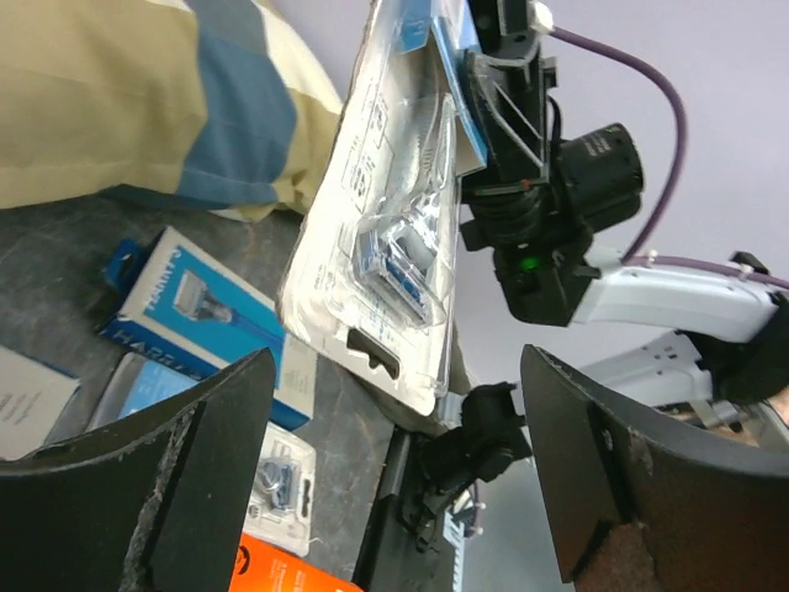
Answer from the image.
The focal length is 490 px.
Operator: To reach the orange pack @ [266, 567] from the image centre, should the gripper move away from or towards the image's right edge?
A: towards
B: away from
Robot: B
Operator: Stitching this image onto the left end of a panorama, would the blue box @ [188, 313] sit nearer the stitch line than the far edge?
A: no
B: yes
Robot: A
